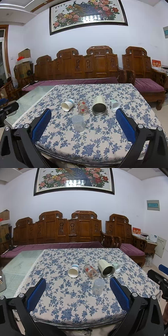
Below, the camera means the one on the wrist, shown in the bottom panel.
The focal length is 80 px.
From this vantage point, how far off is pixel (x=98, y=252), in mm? Depth: 871 mm.
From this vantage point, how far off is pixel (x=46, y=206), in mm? Depth: 1353 mm.
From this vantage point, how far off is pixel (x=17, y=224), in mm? Depth: 1336 mm.
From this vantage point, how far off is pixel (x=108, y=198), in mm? Depth: 1420 mm.
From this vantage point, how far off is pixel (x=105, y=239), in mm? Depth: 1377 mm.
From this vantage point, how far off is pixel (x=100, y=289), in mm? Depth: 355 mm.
